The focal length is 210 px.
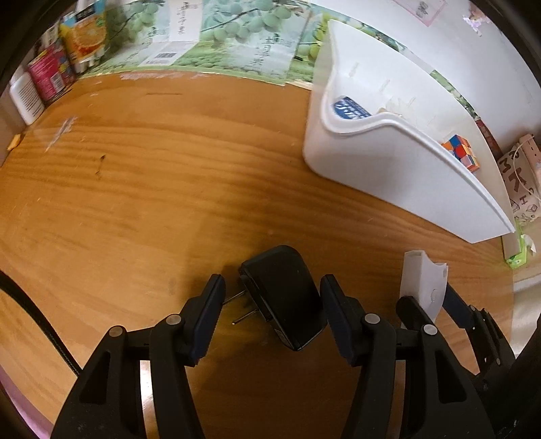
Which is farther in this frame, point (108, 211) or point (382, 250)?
point (382, 250)

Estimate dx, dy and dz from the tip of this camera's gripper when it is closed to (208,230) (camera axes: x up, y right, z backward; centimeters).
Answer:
(3.2, -4.2, -0.3)

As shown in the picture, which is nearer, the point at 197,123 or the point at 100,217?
the point at 100,217

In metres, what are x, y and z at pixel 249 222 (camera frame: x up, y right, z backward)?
(0.002, -0.015, -0.142)

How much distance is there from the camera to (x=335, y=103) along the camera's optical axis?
15.8 centimetres

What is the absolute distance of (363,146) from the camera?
0.116 meters

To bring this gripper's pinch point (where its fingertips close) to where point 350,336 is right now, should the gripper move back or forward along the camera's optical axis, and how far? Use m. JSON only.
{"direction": "back", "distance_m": 0.063}

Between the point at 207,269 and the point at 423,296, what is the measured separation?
155mm

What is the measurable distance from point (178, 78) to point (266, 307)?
9.89 inches

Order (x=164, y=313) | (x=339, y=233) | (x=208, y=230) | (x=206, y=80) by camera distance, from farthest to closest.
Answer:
(x=206, y=80) > (x=339, y=233) > (x=208, y=230) > (x=164, y=313)

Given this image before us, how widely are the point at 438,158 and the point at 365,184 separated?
0.067 meters

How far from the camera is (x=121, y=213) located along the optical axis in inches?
4.82

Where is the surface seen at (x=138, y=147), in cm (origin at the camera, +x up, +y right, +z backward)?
(6.7, -11.3, -14.2)

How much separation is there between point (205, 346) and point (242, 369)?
0.057m

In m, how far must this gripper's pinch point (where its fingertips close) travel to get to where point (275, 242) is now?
0.026

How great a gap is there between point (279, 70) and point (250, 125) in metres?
0.126

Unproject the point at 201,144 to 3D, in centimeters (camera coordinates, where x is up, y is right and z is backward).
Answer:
(6.7, -5.7, -15.5)

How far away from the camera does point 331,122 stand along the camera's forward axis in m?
0.109

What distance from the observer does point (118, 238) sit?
0.117 metres

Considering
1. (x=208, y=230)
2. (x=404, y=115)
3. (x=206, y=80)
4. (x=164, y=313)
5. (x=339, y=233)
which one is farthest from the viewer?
(x=404, y=115)

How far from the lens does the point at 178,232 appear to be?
12.9cm

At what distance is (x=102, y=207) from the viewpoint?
0.393 feet

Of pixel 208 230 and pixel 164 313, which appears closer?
pixel 164 313

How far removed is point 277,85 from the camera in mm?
204

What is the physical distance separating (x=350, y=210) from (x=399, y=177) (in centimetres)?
5.0

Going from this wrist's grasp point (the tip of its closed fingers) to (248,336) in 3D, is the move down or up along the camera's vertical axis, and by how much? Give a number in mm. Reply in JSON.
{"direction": "down", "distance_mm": 34}

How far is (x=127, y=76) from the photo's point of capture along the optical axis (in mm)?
170
